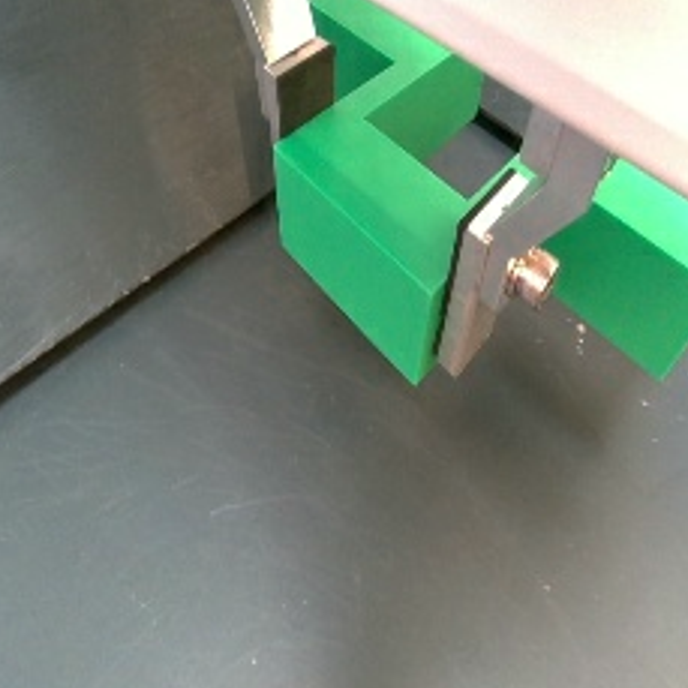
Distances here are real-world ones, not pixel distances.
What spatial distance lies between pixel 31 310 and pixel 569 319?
0.219m

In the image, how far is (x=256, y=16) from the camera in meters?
0.140

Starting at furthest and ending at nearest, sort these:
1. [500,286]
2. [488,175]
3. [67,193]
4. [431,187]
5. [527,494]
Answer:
[488,175]
[67,193]
[527,494]
[431,187]
[500,286]

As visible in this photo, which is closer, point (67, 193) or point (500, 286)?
point (500, 286)

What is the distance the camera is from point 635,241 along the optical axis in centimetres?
13.9

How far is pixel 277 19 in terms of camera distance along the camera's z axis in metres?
0.144

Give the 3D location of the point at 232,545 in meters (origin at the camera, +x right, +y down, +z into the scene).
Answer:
(-0.037, 0.051, 0.157)

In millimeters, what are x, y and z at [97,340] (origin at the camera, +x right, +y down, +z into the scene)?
(-104, -1, 197)

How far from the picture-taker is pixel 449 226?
0.136 metres

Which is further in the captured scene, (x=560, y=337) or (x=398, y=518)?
(x=560, y=337)

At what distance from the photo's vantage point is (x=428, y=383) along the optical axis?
18.7cm

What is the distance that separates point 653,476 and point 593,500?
0.082 ft

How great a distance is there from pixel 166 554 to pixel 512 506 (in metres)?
0.119

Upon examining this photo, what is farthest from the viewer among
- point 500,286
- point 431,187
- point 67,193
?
point 67,193

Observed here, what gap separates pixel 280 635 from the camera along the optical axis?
0.143 m

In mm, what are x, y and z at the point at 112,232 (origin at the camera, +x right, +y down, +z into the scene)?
(-96, -34, 195)

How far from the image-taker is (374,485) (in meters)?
0.167

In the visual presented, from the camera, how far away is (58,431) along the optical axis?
177 millimetres

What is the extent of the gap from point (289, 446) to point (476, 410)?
0.236 ft

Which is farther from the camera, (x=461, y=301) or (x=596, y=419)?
(x=596, y=419)

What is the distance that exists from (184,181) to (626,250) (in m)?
0.173

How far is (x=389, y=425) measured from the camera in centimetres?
17.8

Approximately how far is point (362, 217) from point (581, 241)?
0.238 ft
